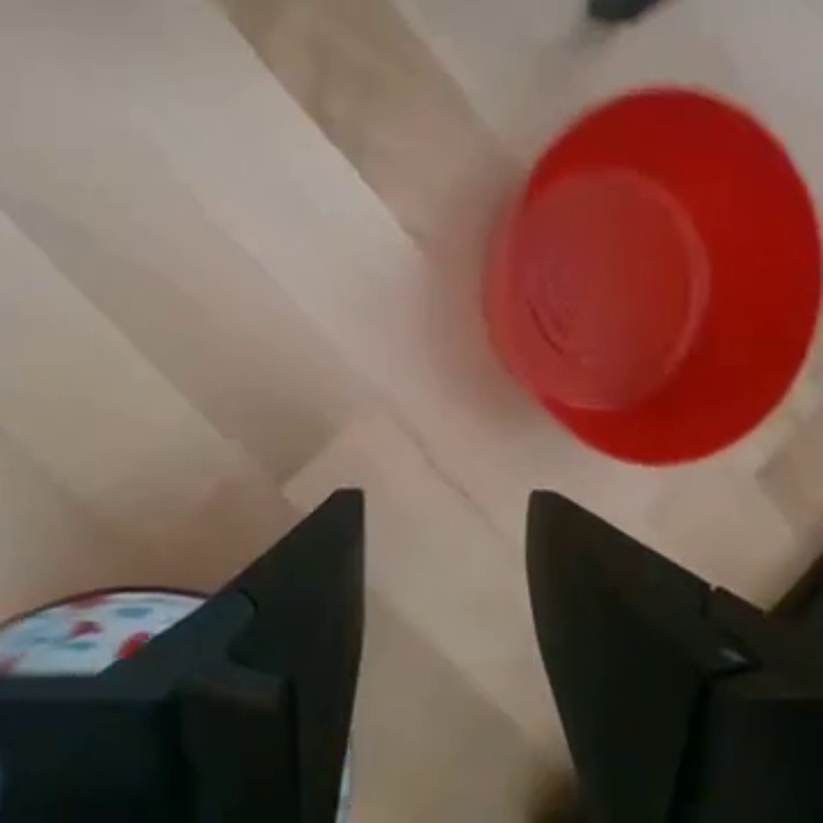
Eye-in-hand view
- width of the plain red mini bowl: 4.5 inches.
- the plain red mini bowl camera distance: 10.9 inches.
